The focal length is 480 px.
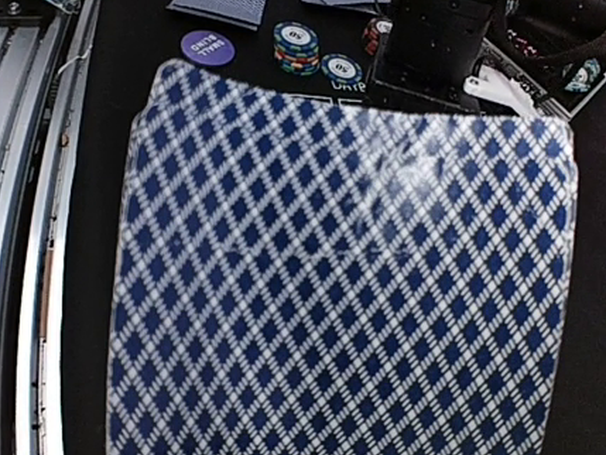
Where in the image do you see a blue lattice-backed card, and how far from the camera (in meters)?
(341, 315), 0.057 meters

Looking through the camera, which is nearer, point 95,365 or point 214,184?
point 214,184

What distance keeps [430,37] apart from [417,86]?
30mm

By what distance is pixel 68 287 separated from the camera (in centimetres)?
23.7

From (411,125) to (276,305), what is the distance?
2.9 centimetres

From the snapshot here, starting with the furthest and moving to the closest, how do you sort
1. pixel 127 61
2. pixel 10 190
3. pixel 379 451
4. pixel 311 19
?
1. pixel 311 19
2. pixel 127 61
3. pixel 10 190
4. pixel 379 451

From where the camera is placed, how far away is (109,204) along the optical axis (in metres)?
0.27

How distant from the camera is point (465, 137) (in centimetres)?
6.0

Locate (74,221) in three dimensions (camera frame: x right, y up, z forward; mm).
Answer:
(-131, 2, 255)

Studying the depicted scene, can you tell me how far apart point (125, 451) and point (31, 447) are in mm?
236

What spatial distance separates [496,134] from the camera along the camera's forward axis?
0.06 metres

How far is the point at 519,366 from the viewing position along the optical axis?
0.183 feet

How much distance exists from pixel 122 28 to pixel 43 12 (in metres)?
0.09

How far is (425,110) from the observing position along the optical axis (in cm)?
25.7

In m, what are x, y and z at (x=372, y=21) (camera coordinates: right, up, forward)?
(0.067, 0.201, 0.439)

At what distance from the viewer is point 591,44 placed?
0.22 meters

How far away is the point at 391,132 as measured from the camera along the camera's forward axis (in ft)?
0.20

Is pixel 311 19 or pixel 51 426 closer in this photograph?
pixel 51 426
